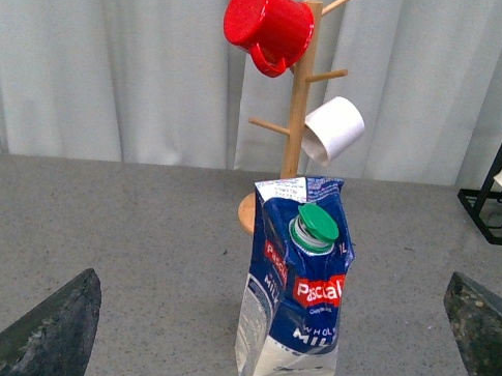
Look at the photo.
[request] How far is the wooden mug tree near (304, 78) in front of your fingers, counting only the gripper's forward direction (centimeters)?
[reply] About 40.7 cm along the axis.
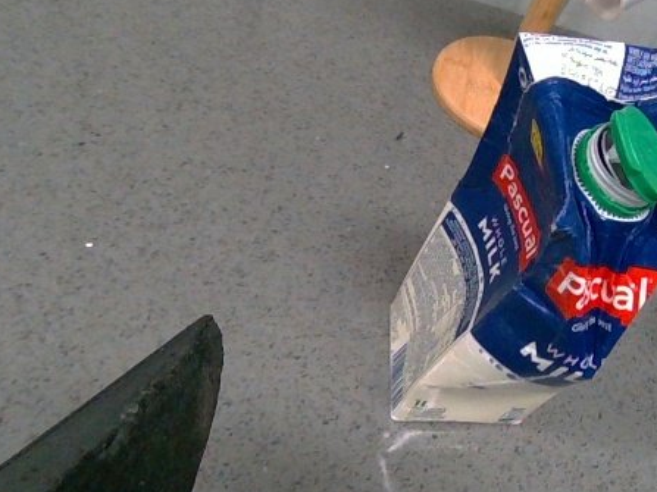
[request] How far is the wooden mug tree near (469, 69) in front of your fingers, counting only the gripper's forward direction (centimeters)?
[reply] About 41.5 cm along the axis.
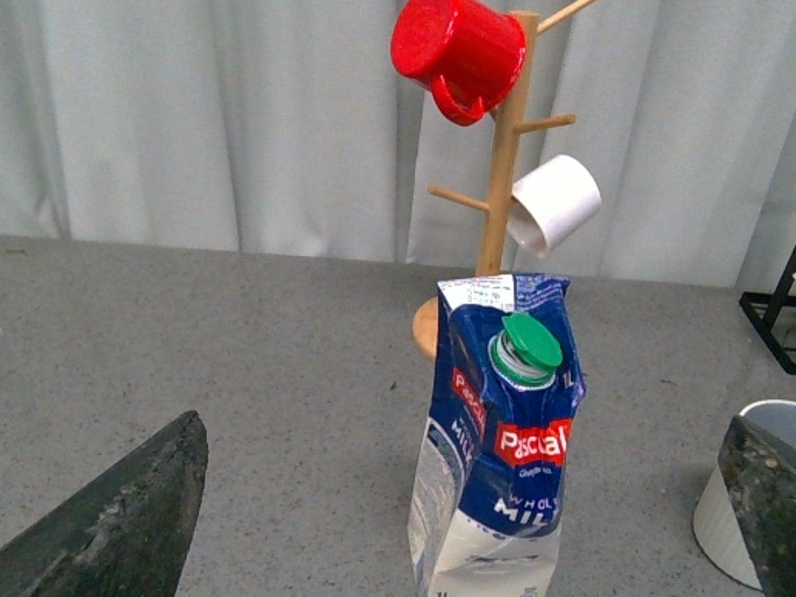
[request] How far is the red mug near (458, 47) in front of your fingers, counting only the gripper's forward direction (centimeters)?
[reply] About 35.7 cm along the axis.
